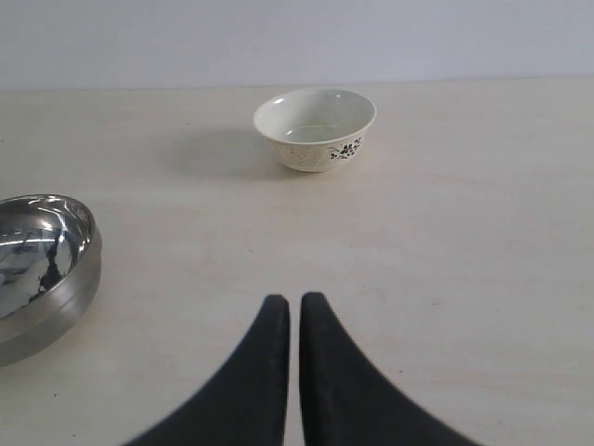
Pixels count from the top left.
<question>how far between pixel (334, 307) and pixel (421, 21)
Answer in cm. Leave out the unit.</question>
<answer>43.0</answer>
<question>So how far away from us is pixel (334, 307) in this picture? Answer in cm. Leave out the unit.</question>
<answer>33.6</answer>
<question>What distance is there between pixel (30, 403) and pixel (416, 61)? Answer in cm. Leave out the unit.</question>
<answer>57.5</answer>
